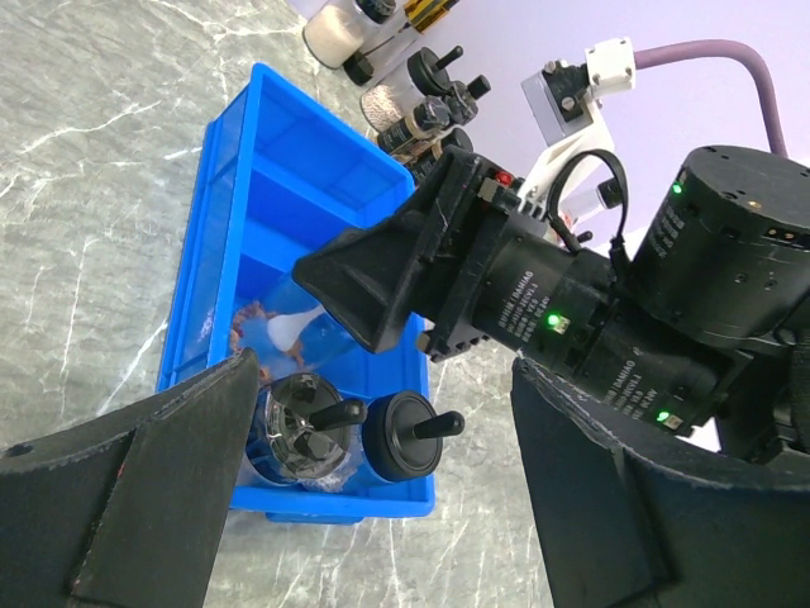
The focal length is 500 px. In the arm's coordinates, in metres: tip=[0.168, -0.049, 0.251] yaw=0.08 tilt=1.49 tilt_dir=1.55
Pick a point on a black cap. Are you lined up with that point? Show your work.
Black cap: pixel (403, 430)
Going straight down, the gripper lands at: (76, 480)
Offset right in the picture ≈ 0.154 m
Offset up in the picture ≈ 0.047 m
Picture right, in the arm's axes = (cos(yaw), sin(yaw)) = (cos(0.08), sin(0.08)) = (0.997, 0.080)
Picture up, in the arm's axes = (-sin(yaw), cos(yaw)) = (-0.080, 0.997)
Move = offset right × picture right + offset up × picture up = 0.154 × (0.997, 0.080) + 0.047 × (-0.080, 0.997) = (0.150, 0.059) m
Target = tip + move = (0.168, -0.049) + (0.150, 0.059) = (0.318, 0.010) m
Length of the move = √(0.150² + 0.059²) = 0.161 m
Lined up (within 0.02 m)? 0.161 ≥ 0.02, so no
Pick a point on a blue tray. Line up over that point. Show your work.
Blue tray: pixel (271, 222)
Going straight down, the gripper lands at: (76, 480)
Offset right in the picture ≈ 0.081 m
Offset up in the picture ≈ 0.244 m
Picture right, in the arm's axes = (cos(yaw), sin(yaw)) = (cos(0.08), sin(0.08)) = (0.997, 0.080)
Picture up, in the arm's axes = (-sin(yaw), cos(yaw)) = (-0.080, 0.997)
Move = offset right × picture right + offset up × picture up = 0.081 × (0.997, 0.080) + 0.244 × (-0.080, 0.997) = (0.061, 0.250) m
Target = tip + move = (0.168, -0.049) + (0.061, 0.250) = (0.229, 0.201) m
Length of the move = √(0.061² + 0.250²) = 0.257 m
Lined up before moving (within 0.02 m)? 0.257 ≥ 0.02, so no
